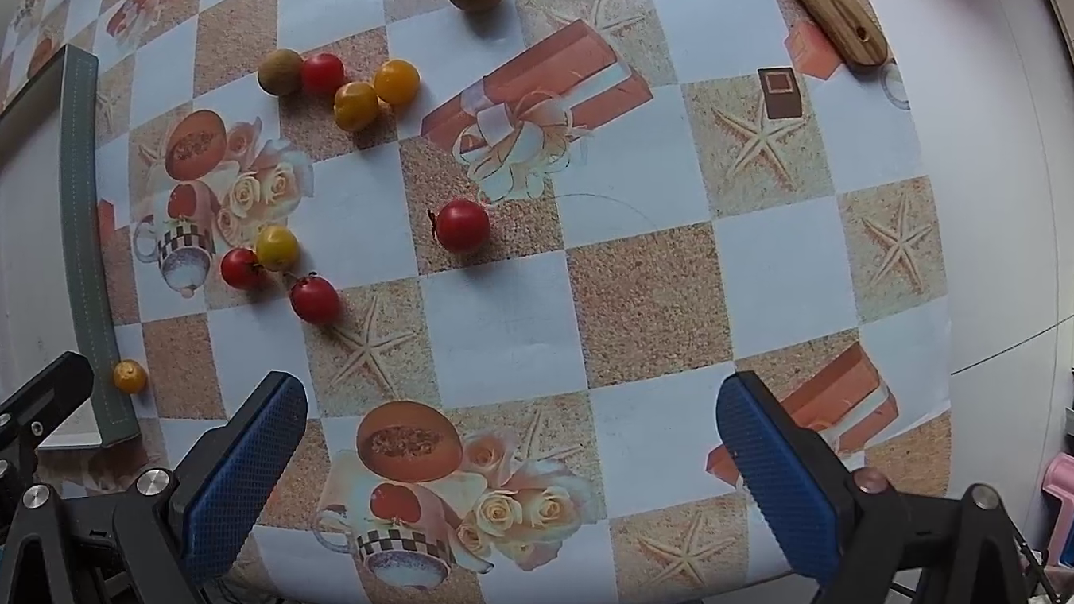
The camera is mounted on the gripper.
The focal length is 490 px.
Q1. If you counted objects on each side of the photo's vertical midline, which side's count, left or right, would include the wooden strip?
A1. right

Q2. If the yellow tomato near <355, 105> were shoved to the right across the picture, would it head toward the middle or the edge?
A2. the middle

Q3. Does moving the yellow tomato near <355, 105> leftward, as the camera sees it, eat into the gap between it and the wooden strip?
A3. no

